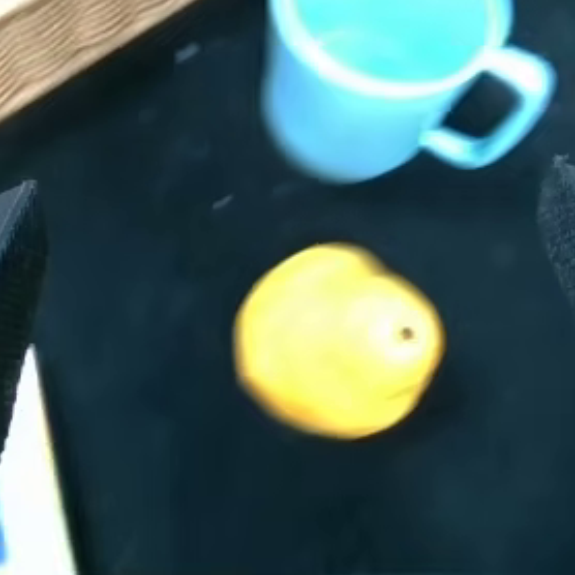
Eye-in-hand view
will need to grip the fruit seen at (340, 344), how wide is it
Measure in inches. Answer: About 3 in, judging by the image.
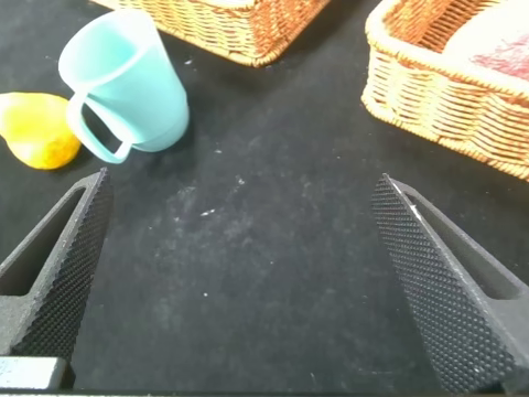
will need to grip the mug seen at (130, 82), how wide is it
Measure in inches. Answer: About 3 in, judging by the image.
